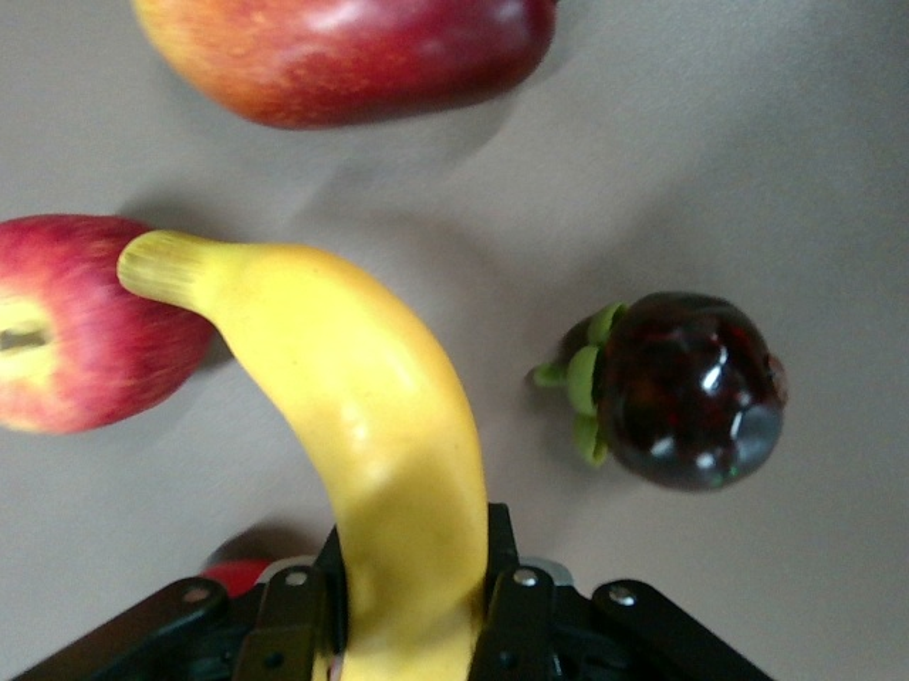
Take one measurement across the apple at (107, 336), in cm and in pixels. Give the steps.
Actual size: about 6.4 cm
Edges: (107, 217), (107, 423)
Size in pixels = 423 - 217 = 206 px
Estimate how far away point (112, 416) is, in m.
0.168
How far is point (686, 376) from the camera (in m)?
0.152
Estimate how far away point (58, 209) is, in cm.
21.2
